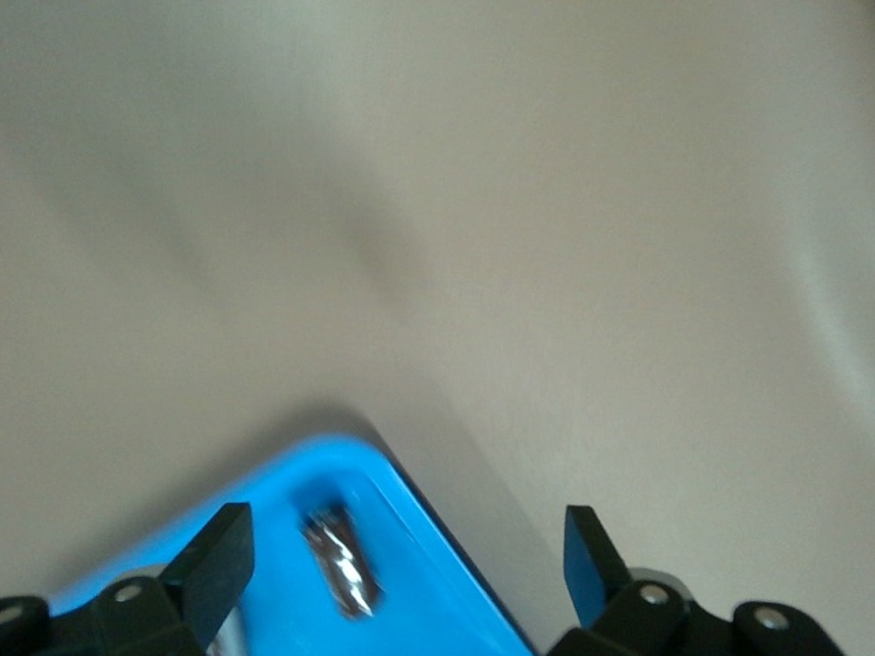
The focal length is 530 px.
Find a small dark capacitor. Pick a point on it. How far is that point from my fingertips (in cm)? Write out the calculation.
Where the fingertips would meet: at (408, 534), depth ≈ 16.4 cm
Small dark capacitor: at (342, 561), depth ≈ 30.3 cm
Ahead = object depth - fingertip depth = 30.3 - 16.4 = 13.9 cm
Right of the fingertips ≈ -4.7 cm
Down from the fingertips ≈ 6.8 cm
Straight-line distance = √(ahead² + right² + down²) = √(13.9² + (-4.7)² + 6.8²) = 16.2 cm
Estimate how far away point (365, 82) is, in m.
0.275
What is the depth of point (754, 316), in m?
0.318
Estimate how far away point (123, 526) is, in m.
0.305
